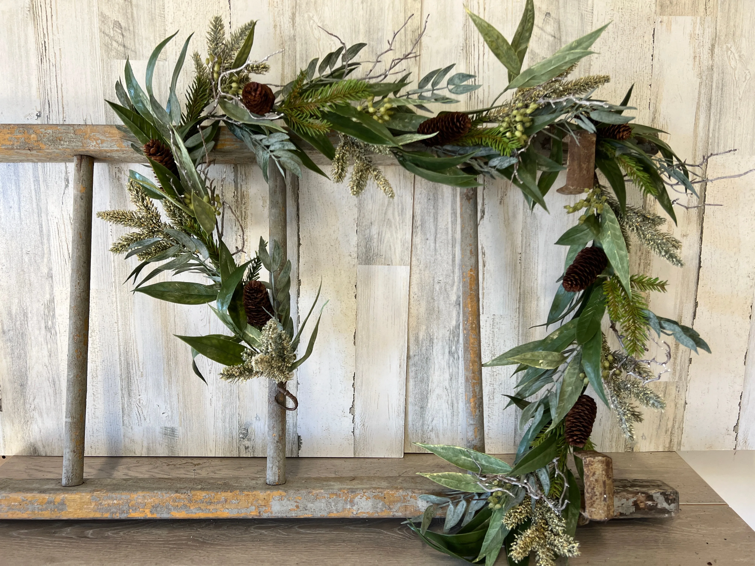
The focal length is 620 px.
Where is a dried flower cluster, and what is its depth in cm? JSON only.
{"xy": [627, 389], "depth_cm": 64.6}
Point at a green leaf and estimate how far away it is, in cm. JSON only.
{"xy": [468, 459], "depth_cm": 68.5}
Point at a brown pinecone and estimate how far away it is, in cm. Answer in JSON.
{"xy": [580, 421], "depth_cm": 64.8}
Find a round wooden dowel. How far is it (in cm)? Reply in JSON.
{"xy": [78, 318], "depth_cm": 70.9}
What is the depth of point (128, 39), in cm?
74.1
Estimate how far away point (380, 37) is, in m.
0.74
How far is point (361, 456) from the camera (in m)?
0.82
